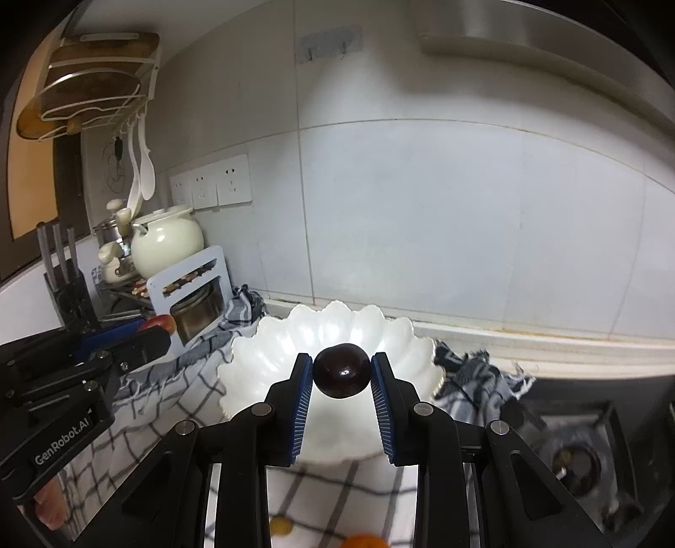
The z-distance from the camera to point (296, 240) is 17.2 in.
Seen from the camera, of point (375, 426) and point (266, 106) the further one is point (266, 106).
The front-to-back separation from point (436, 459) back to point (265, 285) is 18.1 in.
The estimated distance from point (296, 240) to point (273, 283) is 4.4 in.
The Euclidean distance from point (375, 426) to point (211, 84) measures 25.4 in.
